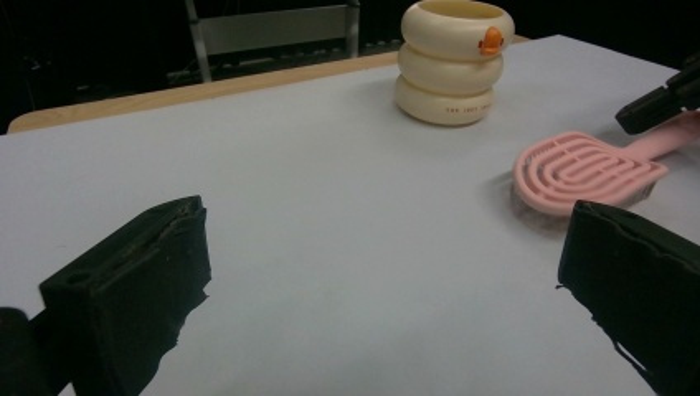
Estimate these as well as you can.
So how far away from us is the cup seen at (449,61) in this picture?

~31.9 centimeters.

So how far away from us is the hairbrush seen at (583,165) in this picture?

~25.4 centimeters.

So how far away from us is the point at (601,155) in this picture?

~26.6 centimeters.

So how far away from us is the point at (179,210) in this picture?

~8.2 centimeters.

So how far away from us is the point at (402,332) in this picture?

~18.8 centimeters.

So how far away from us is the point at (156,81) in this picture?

~153.7 centimeters.

